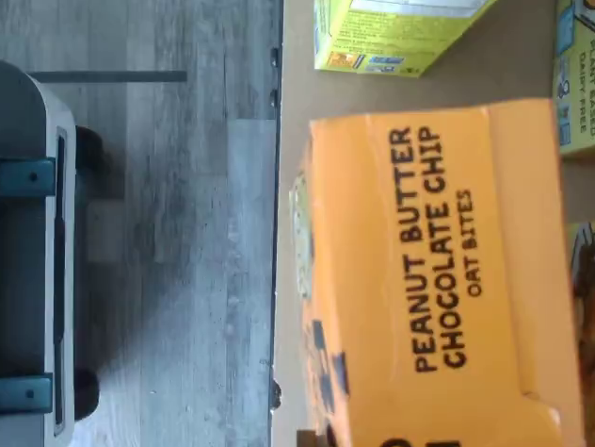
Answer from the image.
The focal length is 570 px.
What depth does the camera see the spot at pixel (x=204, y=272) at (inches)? approx. 38.4 inches
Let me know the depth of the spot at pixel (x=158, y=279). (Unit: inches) approx. 38.3 inches
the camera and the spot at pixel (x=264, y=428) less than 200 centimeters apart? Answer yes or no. yes
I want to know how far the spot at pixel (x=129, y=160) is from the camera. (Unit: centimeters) approx. 98.3 centimeters
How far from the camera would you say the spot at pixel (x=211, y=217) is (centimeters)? approx. 98.1 centimeters
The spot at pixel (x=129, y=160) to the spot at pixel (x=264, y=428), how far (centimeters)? approx. 51.1 centimeters
